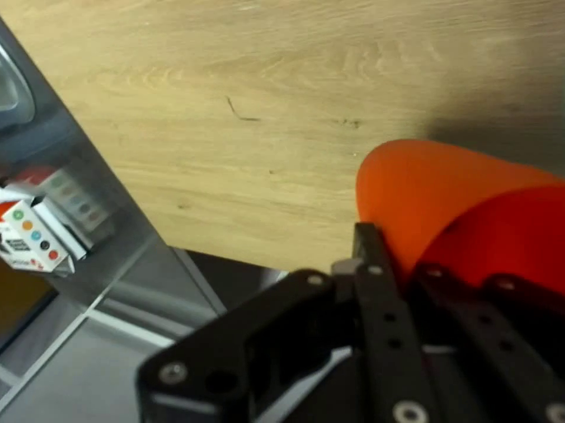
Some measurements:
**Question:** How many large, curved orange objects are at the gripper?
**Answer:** There is one large, curved orange object at the gripper.

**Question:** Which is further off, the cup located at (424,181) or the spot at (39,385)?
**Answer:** spot at (39,385)

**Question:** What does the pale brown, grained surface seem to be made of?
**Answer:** Wood

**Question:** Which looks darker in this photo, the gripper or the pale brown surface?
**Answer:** Gripper

